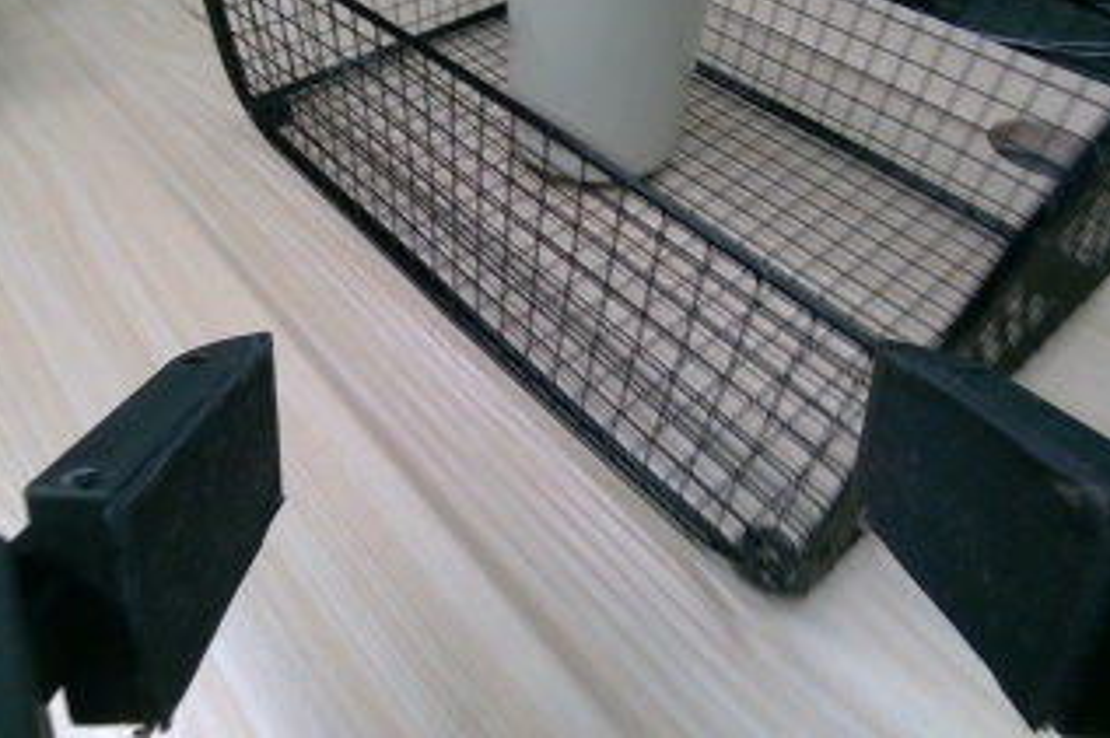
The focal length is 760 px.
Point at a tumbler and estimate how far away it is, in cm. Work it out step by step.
Location: (611, 19)
Opposite edges: (509, 36), (698, 36)
Apparent span = 698 − 509 = 189 px
Real span ≈ 7.4 cm
Distance = focal length × real span ÷ apparent span = 760 × 7.4 ÷ 189 = 29.8 cm
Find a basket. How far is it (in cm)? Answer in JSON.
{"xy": [576, 320], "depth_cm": 28.5}
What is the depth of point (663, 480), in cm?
23.6
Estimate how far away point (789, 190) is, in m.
0.336
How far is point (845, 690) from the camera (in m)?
0.199
